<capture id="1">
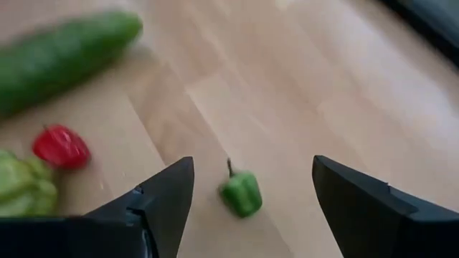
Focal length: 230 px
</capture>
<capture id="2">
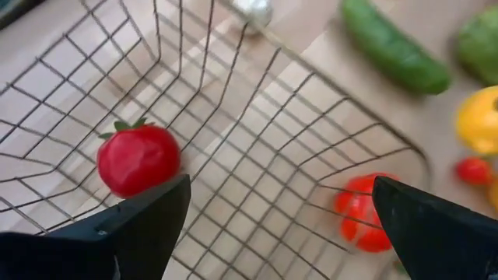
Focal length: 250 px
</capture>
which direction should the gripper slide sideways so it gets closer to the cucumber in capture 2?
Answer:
right
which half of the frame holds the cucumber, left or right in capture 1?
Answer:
left
